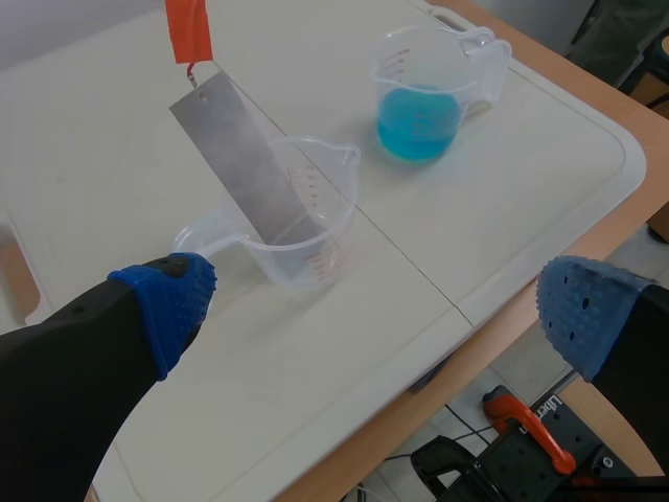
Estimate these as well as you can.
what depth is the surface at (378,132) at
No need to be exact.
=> 16 inches
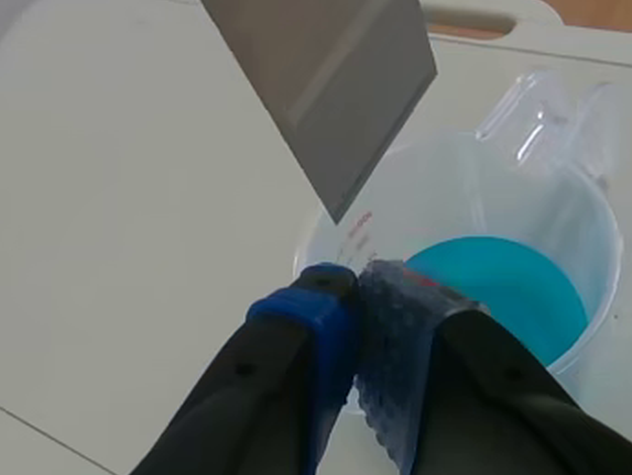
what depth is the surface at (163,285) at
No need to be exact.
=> 14 inches
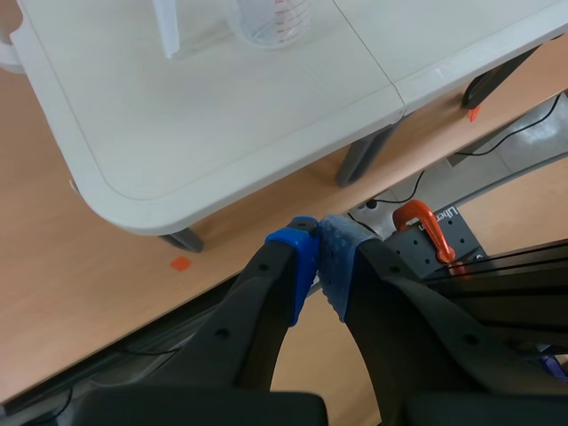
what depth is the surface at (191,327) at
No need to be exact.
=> 21 inches
